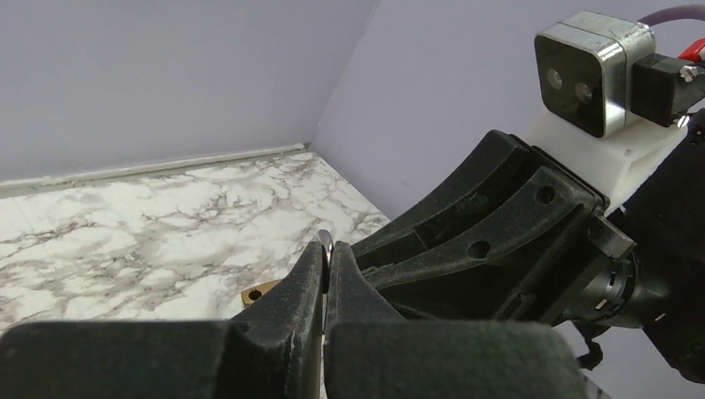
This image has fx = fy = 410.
How far away from the viewer does the spot at pixel (577, 229) sit in mm? Leave out the unit.
155
is the spot at pixel (207, 248) behind the spot at pixel (662, 235) depth-wise
yes
Depth reading at the spot at pixel (5, 327) in mm? Leave out the unit.
391
Has the spot at pixel (218, 12) got more than 1000 mm of space between it and the camera?
no
What depth does the camera see the spot at pixel (501, 67) at in mm? Leave out the unit.
722
Give an estimate of the distance between the spot at pixel (5, 327) and the spot at pixel (207, 248). Answer in mm. Leave out the unit.
242
